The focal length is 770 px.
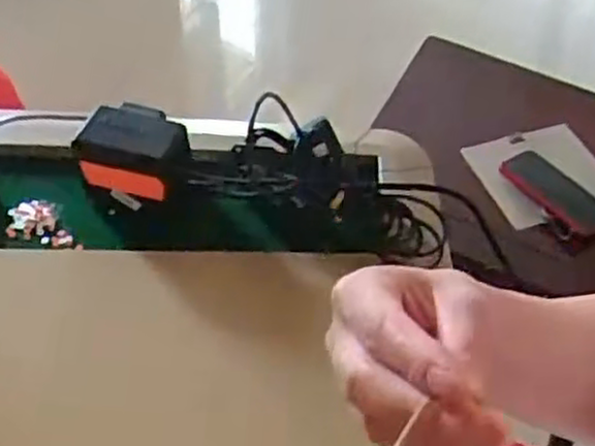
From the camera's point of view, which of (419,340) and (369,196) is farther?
(369,196)

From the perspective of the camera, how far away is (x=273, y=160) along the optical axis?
58.9cm

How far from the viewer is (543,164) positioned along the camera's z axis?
1.103m

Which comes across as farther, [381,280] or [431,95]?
[431,95]

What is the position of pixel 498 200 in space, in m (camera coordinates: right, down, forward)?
(0.284, -0.031, 1.078)

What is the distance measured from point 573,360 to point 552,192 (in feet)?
2.269

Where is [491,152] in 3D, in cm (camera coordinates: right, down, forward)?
(28.5, -10.4, 112.4)

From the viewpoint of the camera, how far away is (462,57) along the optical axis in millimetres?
1261

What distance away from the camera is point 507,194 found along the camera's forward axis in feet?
3.517

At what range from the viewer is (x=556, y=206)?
3.469ft

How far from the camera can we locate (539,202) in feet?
3.470

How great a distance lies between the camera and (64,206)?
2.007 ft

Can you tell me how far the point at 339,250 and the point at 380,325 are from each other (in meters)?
0.337

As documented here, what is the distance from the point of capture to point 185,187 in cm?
59.4

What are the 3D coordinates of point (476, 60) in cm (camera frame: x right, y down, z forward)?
(29.6, -26.9, 126.3)

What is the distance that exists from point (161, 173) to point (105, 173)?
43 mm

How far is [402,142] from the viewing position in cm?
67.8

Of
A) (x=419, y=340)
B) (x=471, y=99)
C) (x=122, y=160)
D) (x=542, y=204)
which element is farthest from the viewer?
(x=471, y=99)

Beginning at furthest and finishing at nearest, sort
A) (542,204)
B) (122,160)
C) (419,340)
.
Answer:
(542,204) > (122,160) > (419,340)

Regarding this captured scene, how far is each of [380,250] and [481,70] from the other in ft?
2.435

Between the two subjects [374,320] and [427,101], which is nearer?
[374,320]

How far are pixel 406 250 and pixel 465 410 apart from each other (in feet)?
1.212

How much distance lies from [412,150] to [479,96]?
0.617m
